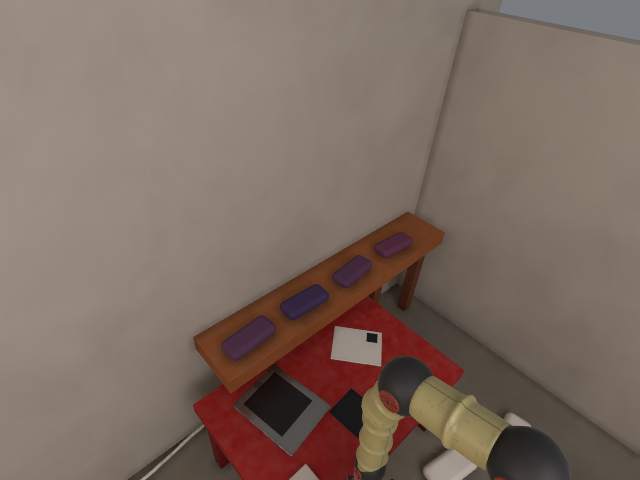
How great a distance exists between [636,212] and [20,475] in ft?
7.988

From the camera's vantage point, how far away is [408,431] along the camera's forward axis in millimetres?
1492

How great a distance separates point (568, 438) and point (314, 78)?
2.127m

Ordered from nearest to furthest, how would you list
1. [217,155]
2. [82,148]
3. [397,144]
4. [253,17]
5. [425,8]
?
[82,148]
[253,17]
[217,155]
[425,8]
[397,144]

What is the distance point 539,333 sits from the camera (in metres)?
2.110

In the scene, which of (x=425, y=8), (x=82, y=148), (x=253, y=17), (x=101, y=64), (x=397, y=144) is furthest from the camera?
(x=397, y=144)

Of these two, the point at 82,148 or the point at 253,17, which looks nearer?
the point at 82,148

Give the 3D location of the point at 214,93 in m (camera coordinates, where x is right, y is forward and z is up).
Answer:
(-0.295, 1.108, 0.410)

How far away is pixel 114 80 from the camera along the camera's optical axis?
91.9cm

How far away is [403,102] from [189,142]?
3.366ft

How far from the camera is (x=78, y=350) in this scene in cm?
122.9

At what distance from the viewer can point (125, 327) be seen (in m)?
1.312

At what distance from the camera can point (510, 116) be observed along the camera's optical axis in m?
1.773

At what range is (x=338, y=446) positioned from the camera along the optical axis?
56.49 inches

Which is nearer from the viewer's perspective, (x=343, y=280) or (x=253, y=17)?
(x=253, y=17)

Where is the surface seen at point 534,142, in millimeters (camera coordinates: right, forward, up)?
(944, 1742, 429)

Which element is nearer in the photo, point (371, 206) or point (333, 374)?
point (333, 374)

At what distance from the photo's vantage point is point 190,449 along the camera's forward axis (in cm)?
186.9

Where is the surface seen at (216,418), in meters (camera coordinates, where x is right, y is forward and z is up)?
(-0.389, 1.488, -0.671)

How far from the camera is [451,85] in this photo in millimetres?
1919

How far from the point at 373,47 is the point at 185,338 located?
4.303 feet

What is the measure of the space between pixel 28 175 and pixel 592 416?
262.5cm

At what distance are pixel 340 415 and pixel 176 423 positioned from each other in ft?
2.620
